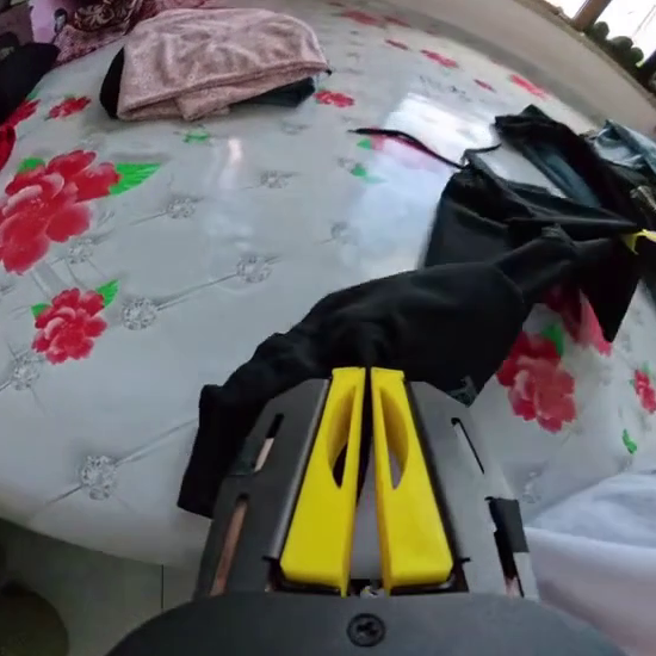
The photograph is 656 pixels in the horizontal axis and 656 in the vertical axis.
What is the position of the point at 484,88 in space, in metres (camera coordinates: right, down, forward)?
(0.485, -0.819, 0.890)

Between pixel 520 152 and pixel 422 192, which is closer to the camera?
pixel 422 192

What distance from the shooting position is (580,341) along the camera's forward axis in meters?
0.397

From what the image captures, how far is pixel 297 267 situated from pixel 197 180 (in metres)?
0.182

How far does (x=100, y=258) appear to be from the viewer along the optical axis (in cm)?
31.1

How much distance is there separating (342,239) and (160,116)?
36.2 centimetres

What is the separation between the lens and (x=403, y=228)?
0.419 metres

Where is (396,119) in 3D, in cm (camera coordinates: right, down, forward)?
(11.9, -40.6, 57.8)

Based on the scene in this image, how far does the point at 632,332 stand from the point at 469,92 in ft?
2.667

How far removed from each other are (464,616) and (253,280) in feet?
1.063

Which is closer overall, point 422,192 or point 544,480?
point 544,480

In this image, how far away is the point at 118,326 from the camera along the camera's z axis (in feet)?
0.918

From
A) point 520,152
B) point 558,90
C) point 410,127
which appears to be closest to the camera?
point 410,127

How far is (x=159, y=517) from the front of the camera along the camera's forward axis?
0.210 meters

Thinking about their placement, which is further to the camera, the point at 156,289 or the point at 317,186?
the point at 317,186

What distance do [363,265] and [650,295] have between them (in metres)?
0.715

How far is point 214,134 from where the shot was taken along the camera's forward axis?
1.442 feet

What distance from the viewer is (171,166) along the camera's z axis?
0.391m

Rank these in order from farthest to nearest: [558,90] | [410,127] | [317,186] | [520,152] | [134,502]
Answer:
[558,90], [520,152], [410,127], [317,186], [134,502]

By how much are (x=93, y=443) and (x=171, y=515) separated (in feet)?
0.279

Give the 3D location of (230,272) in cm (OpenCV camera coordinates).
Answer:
(-9.8, -5.6, 33.3)

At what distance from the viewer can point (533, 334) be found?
381 mm

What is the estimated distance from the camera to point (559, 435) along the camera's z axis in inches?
12.30
